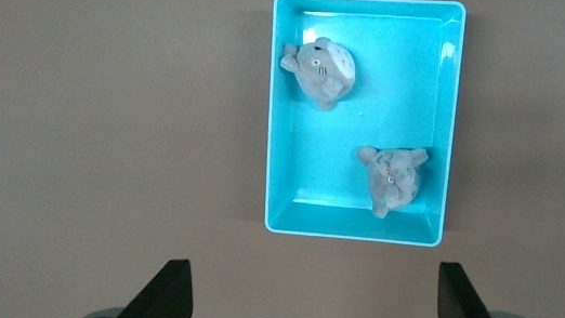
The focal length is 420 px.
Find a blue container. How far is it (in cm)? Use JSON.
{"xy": [404, 42], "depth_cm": 63.0}
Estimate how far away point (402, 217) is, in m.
0.65
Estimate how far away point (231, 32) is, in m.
0.65
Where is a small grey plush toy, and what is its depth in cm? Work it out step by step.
Pixel: (322, 64)
Endpoints: (302, 45), (345, 92)
Size in pixels = sqrt((345 - 302)^2 + (92 - 45)^2) = 64 px
Actual size ≈ 8.7 cm
Distance = focal length * actual size / size in pixels = 420 * 8.7 / 64 = 57.1 cm
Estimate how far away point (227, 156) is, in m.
0.68
